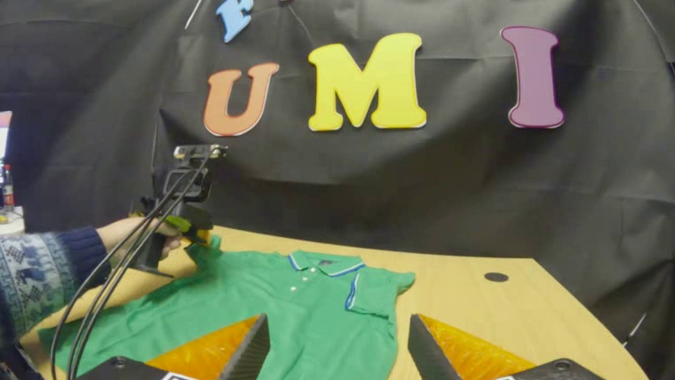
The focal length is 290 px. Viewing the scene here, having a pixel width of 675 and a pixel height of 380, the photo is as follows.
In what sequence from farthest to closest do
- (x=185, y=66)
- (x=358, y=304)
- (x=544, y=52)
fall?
(x=185, y=66) → (x=544, y=52) → (x=358, y=304)

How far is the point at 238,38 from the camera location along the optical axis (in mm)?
930

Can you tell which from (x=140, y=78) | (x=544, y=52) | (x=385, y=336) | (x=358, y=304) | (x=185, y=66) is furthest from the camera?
(x=185, y=66)

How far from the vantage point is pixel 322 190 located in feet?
2.610

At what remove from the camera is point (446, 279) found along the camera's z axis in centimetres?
50.8

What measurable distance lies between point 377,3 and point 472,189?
0.686 m

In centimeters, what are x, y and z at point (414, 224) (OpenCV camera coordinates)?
(20.0, 10.1, 71.4)

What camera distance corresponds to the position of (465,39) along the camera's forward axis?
1.911 feet

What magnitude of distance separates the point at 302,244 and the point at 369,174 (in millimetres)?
283

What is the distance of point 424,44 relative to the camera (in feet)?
2.083

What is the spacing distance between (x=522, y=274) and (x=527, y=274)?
11 millimetres

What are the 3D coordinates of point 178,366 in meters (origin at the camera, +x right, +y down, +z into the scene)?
(-0.064, 0.079, 0.078)

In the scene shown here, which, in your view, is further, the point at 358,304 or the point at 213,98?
the point at 213,98

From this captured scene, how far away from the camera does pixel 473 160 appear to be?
2.040 ft

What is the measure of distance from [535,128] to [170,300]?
0.850 metres

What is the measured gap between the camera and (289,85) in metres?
0.830

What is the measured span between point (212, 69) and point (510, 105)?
41.22 inches

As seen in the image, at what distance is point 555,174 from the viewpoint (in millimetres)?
529

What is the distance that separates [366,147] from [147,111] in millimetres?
922

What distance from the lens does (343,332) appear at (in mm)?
345

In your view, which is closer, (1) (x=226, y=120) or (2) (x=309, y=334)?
(2) (x=309, y=334)

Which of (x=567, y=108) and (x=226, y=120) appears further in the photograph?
(x=226, y=120)

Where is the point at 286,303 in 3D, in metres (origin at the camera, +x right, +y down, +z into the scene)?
(-0.082, 0.205, 0.415)
